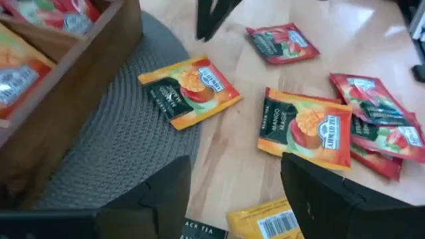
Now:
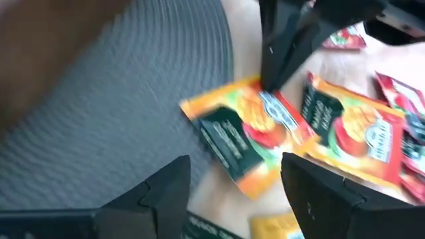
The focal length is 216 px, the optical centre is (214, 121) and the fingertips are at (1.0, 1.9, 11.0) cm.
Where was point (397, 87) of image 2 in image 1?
[352, 82]
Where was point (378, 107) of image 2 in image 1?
[328, 105]
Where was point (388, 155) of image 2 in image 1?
[338, 143]
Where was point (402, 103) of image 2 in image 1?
[357, 94]
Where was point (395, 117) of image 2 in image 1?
[343, 111]
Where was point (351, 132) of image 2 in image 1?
[305, 129]
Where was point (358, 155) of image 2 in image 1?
[312, 147]
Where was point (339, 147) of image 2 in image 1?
[296, 143]
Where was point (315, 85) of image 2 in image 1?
[273, 96]
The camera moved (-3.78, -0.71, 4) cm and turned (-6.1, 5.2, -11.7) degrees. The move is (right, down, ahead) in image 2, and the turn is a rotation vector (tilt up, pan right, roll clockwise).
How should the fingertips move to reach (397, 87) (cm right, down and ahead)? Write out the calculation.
Match in image 1: (352, 82)
Lens distortion: small
Without the rotation = (352, 82) rotated by (6.1, -5.2, 11.7) degrees = (335, 87)
Parallax in x = 335 - 397 = -62 px
Pixels from centre = 335 - 214 = 121 px
Depth = (focal length * move right - pixels from centre * move ahead) / parallax = (216 * (-3.78) - 121 * 4) / (-62) = (-816.48 - 484) / (-62) = -1300.48 / (-62) = 21.0 cm
Right of the camera ≈ 18.1 cm
Down from the camera ≈ -3.4 cm
Offset = (right, down, depth) - fingertips = (18.1, -3.4, 21.0) - (1.0, 1.9, 11.0) = (17.1, -5.3, 10.0) cm
Between the fingers? no
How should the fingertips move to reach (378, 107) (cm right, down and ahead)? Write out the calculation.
Match in image 1: (328, 105)
Lens distortion: small
Without the rotation = (328, 105) rotated by (6.1, -5.2, 11.7) degrees = (308, 104)
Parallax in x = 308 - 378 = -70 px
Pixels from centre = 308 - 214 = 94 px
Depth = (focal length * move right - pixels from centre * move ahead) / parallax = (216 * (-3.78) - 94 * 4) / (-70) = (-816.48 - 376) / (-70) = -1192.48 / (-70) = 17.0 cm
Right of the camera ≈ 13.1 cm
Down from the camera ≈ -1.1 cm
Offset = (right, down, depth) - fingertips = (13.1, -1.1, 17.0) - (1.0, 1.9, 11.0) = (12.1, -3.0, 6.0) cm
Between the fingers? no
